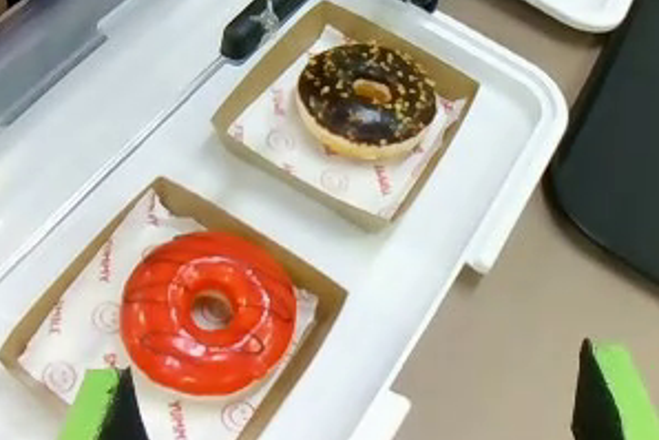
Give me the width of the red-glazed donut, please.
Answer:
The width of the red-glazed donut is 0.091m.
